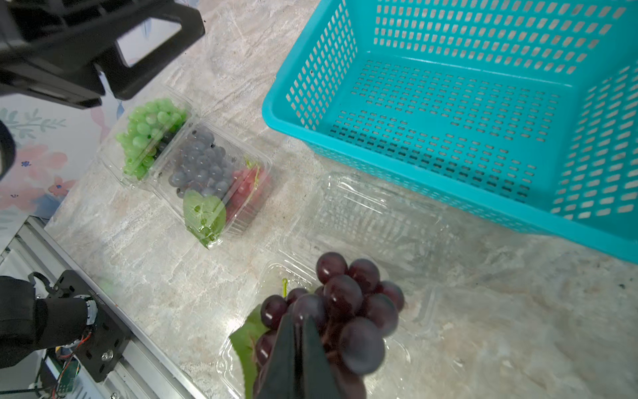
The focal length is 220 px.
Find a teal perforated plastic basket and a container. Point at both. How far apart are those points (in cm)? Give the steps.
Teal perforated plastic basket: pixel (473, 100), depth ≈ 32.4 cm
Container: pixel (211, 178), depth ≈ 32.6 cm
Difference in the image plane ≈ 39.4 cm
Depth difference = 32.6 - 32.4 = 0.2 cm
Total distance = √(difference in the image plane² + depth difference²) = √(39.4² + 0.2²) = 39.4 cm
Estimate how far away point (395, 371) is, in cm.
25.5
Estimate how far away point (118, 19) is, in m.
0.11
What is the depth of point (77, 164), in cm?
55.5
